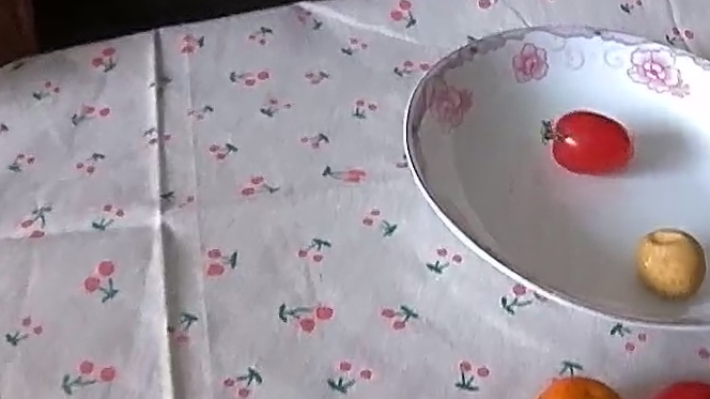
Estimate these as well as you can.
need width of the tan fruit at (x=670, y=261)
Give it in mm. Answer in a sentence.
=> The width across the tan fruit at (x=670, y=261) works out to 26mm.
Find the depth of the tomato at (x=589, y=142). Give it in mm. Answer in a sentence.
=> Looking through the camera, the tomato at (x=589, y=142) is about 322mm away.
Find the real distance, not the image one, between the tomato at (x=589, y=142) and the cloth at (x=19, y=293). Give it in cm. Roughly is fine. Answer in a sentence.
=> A string stretched from the tomato at (x=589, y=142) to the cloth at (x=19, y=293) would measure 23cm.
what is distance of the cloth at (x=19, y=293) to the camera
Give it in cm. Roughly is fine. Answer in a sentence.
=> From the lens, the cloth at (x=19, y=293) is about 27cm away.
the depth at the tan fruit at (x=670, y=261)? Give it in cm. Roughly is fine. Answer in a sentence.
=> Relative to the camera, the tan fruit at (x=670, y=261) sits at a depth of 28cm.
